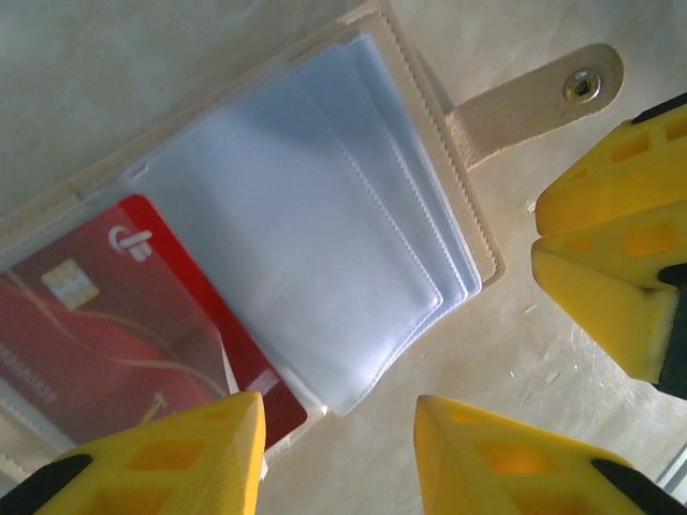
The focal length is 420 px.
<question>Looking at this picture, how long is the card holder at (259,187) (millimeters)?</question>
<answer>95 millimeters</answer>
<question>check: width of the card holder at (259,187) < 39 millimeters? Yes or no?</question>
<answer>No</answer>
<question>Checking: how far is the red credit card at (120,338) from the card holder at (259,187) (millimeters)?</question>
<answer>54 millimeters</answer>
